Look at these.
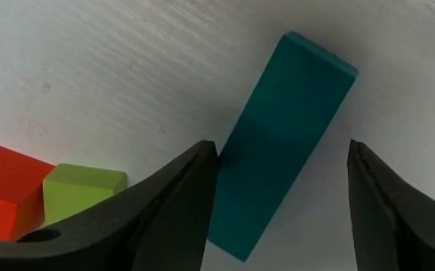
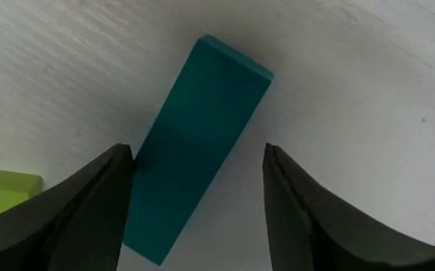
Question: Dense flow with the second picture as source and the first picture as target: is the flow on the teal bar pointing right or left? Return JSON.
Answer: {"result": "right"}

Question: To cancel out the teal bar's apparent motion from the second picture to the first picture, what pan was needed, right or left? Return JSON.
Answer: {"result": "right"}

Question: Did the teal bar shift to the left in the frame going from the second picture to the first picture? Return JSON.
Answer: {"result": "no"}

